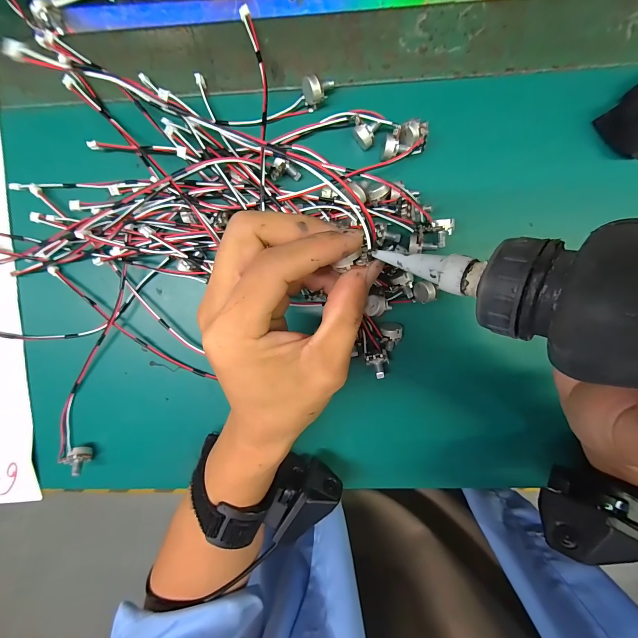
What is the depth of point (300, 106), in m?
0.209
